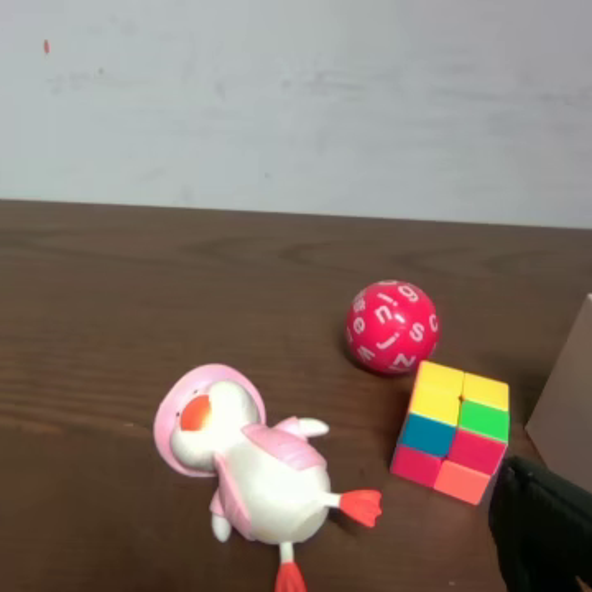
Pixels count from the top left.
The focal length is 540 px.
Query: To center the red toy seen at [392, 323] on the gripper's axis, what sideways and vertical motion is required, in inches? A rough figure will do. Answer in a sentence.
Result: The in-plane displacement from the gripper axis to the red toy seen at [392, 323] amounts to 4 in to the right and 4 in down.
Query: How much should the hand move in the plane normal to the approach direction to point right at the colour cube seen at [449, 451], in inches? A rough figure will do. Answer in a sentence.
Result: To center the colour cube seen at [449, 451] on the tool axis, the gripper moves 5 in to the right and 5 in down.
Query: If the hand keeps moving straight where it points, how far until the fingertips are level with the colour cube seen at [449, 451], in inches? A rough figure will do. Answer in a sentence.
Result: Projected onto the approach axis, the distance from the fingertips to the colour cube seen at [449, 451] comes to 6 in.
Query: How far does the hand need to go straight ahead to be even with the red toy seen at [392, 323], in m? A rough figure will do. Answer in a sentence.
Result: Along the tool axis, the red toy seen at [392, 323] sits beyond the tool tip by 0.23 m.
